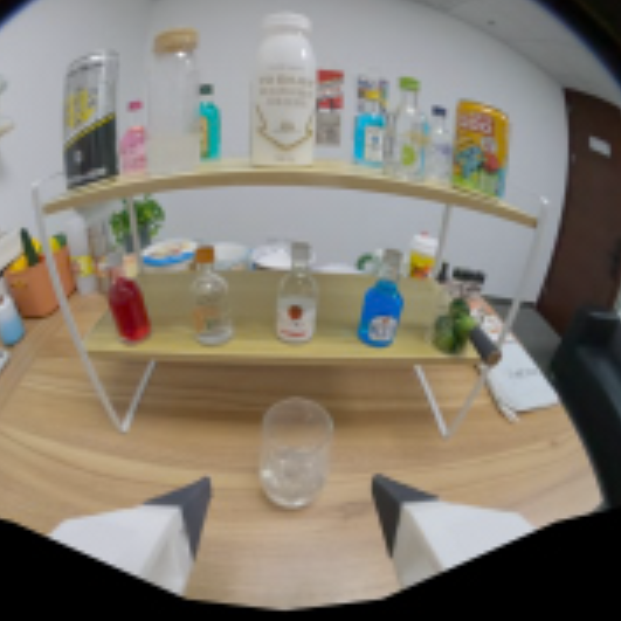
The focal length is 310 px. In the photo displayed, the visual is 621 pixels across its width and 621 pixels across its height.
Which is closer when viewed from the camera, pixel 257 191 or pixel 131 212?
pixel 131 212

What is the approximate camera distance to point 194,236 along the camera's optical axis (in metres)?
2.02

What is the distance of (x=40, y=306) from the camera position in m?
0.55

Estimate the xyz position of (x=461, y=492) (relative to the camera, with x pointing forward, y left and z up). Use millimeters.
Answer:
(316, -207, -234)

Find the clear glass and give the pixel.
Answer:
(296, 450)

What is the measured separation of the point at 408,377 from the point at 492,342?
0.876 ft

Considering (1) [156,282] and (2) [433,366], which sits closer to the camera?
(1) [156,282]

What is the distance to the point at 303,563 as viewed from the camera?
240 mm

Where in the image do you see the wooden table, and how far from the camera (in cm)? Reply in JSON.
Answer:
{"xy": [103, 450], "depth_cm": 32.0}

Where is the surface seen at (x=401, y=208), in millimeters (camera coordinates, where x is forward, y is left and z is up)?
(2022, -650, 724)

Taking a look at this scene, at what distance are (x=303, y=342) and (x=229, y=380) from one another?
0.718 ft

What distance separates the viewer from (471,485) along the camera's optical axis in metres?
0.32

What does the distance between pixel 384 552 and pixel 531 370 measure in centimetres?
49.4

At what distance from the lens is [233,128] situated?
1661mm

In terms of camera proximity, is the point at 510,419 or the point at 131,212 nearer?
the point at 131,212

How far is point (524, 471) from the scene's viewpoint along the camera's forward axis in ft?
1.09

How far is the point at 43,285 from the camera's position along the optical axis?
0.54 meters

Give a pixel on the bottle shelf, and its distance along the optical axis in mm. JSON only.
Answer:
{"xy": [285, 349], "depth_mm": 301}

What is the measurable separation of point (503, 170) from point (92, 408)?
61.4 centimetres

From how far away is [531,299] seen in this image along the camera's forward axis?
248.6cm
